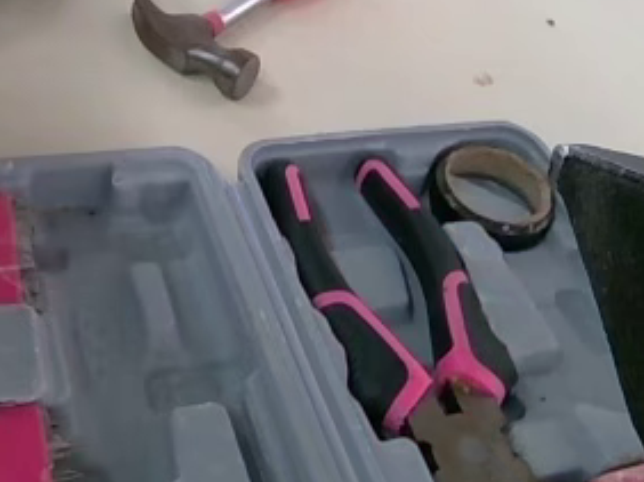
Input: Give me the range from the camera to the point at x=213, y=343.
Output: 25.6 cm
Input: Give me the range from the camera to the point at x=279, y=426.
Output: 23.7 cm
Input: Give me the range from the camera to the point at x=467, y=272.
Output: 29.1 cm
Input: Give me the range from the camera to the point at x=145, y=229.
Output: 28.2 cm
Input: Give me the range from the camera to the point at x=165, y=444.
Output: 23.5 cm
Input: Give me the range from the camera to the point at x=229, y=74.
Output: 34.7 cm
